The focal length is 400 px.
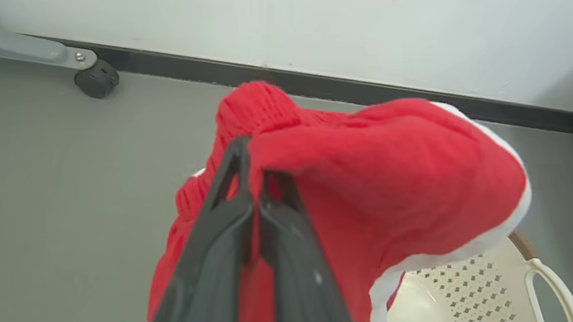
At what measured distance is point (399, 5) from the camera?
54.6 centimetres

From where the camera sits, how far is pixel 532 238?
0.592 meters

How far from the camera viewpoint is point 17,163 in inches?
20.72

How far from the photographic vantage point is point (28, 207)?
49.3 cm

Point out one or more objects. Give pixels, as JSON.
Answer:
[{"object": "red clothing", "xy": [381, 183]}]

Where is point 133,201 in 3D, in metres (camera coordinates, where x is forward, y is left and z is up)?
(0.525, 0.207, -0.056)

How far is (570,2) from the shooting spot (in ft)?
1.736

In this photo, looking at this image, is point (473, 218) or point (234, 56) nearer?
point (473, 218)

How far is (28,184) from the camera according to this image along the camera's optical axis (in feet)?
1.678

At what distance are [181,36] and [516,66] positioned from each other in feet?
1.695

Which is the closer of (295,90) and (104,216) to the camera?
(104,216)

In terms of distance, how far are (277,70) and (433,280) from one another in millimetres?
379

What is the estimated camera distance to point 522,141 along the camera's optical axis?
27.50 inches

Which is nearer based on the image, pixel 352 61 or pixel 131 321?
pixel 131 321

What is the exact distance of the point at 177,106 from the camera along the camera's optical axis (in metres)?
0.632

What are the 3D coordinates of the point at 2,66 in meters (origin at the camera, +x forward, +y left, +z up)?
(0.620, 0.485, 0.161)

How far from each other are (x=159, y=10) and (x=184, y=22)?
0.131 feet

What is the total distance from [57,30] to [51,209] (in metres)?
0.301
